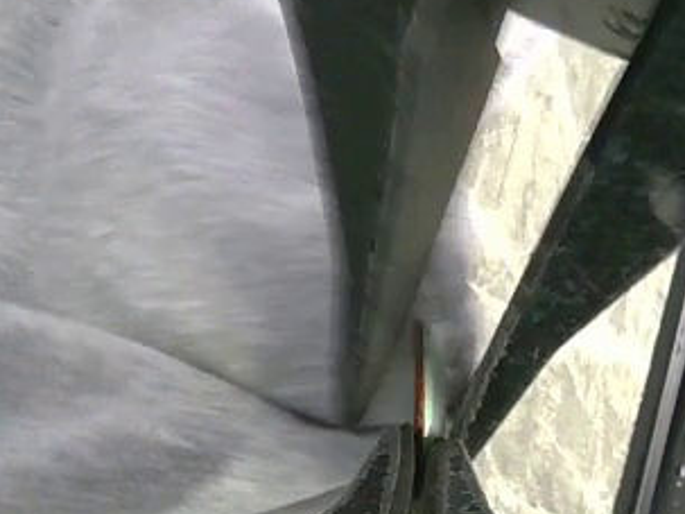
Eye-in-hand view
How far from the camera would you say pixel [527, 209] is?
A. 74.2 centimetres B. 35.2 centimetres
B. 35.2 centimetres
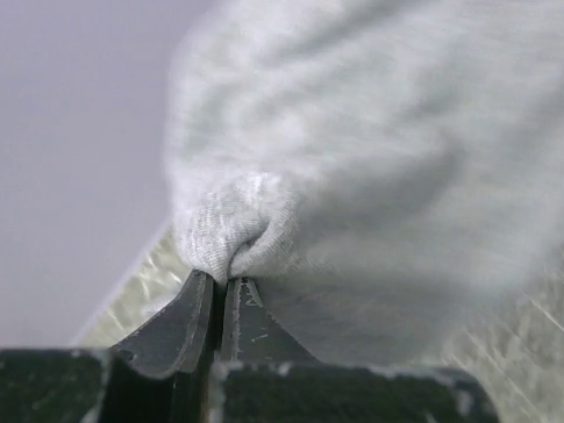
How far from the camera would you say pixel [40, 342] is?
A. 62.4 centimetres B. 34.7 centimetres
A. 62.4 centimetres
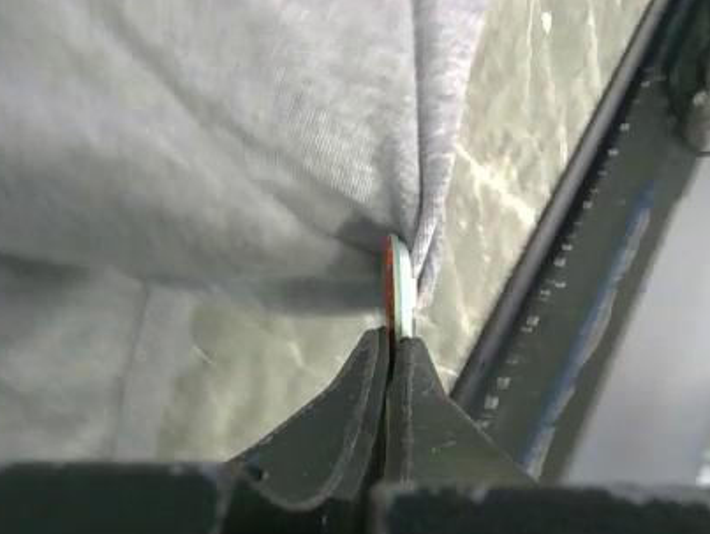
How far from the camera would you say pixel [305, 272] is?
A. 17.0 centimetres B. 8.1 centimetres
A. 17.0 centimetres
